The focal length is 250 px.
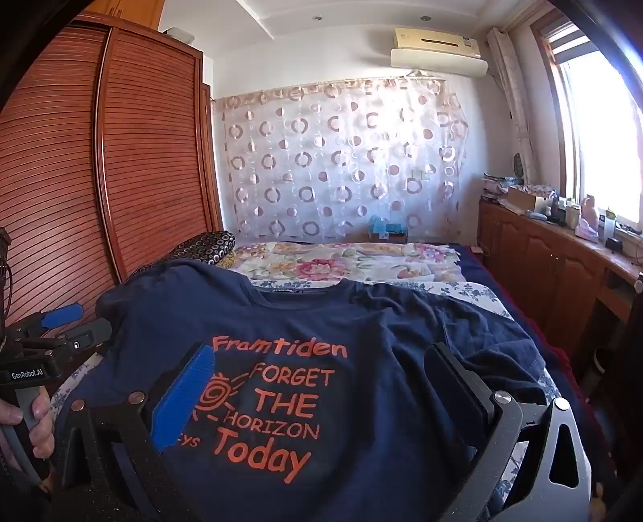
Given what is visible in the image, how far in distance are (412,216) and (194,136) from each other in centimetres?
177.8

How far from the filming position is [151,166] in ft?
2.81

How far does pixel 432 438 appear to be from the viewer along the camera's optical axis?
16.9 cm

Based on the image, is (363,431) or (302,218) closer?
(363,431)

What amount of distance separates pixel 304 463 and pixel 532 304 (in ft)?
5.35

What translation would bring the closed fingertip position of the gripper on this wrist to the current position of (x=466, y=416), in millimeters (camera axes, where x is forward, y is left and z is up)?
(-64, -50, -13)

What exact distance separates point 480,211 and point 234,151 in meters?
2.32

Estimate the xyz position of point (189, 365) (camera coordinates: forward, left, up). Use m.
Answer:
(0.085, 0.053, -0.037)

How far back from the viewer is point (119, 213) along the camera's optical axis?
2.360ft

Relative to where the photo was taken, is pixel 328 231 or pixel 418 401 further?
pixel 328 231

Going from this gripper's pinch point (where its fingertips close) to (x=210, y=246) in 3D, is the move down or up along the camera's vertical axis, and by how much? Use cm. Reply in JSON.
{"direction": "up", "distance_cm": 9.3}

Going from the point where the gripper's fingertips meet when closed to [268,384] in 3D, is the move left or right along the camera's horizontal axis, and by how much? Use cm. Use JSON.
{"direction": "left", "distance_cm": 5.9}

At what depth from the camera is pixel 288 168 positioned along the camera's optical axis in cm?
205.6

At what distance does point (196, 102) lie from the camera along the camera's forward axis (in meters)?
1.06

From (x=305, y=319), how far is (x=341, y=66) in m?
2.25

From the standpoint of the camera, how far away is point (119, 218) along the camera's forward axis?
28.41 inches

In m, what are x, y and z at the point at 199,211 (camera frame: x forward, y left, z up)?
(1.268, 0.683, 0.353)

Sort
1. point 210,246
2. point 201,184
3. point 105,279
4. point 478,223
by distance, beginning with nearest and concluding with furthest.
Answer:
point 210,246 → point 105,279 → point 201,184 → point 478,223

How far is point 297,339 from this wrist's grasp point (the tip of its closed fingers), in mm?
207

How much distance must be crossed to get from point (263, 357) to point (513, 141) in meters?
2.58

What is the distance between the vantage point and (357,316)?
14.52 inches

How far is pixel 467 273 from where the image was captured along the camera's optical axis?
1055mm

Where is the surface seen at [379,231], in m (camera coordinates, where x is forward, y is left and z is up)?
(2.015, -0.484, 0.350)

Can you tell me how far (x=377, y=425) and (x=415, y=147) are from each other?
212.5 cm

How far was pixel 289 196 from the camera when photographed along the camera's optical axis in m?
2.17

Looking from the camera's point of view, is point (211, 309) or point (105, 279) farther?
point (105, 279)

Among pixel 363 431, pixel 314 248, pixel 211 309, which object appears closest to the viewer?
pixel 363 431
